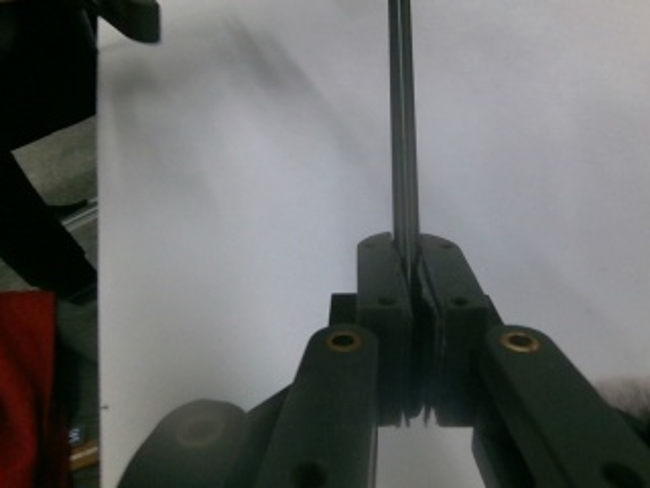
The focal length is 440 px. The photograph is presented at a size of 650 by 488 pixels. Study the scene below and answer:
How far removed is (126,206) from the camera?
248mm

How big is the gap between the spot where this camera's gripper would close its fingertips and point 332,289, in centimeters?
7.2

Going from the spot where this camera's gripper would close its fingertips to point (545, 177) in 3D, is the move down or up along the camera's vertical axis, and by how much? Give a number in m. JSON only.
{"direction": "up", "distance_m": 0.035}

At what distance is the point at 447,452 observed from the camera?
13.4cm

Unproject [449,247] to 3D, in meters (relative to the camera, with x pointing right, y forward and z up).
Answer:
(0.031, 0.107, -0.001)

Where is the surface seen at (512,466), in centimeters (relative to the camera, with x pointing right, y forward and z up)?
(2.6, 5.9, -3.1)

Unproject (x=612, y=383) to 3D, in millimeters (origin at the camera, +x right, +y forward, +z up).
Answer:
(90, 130, -44)

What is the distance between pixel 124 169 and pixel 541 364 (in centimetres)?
26.1

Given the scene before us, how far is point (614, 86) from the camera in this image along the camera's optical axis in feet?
0.65

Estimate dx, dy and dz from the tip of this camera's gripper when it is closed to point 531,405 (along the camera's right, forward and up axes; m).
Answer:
(0.007, -0.057, -0.014)

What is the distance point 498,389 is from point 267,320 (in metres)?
0.13

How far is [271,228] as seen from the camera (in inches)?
8.24

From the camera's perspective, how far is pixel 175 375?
7.03 inches

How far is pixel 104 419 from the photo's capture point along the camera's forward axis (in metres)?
0.18

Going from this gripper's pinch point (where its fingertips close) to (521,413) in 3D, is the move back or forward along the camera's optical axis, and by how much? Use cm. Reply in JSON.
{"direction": "back", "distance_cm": 5.6}

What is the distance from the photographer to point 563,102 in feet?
0.66

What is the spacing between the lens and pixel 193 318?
19.2cm

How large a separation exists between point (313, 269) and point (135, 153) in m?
0.15

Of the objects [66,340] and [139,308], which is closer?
[139,308]

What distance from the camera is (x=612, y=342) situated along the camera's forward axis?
0.14 meters

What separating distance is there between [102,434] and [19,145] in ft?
5.68

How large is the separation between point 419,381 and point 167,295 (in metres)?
0.15

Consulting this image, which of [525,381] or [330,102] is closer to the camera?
[525,381]

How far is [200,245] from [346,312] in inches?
5.71

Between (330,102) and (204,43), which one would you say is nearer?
(330,102)

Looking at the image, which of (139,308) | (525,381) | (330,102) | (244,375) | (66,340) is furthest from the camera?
(66,340)

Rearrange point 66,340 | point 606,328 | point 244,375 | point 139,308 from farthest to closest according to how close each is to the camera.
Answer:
1. point 66,340
2. point 139,308
3. point 244,375
4. point 606,328
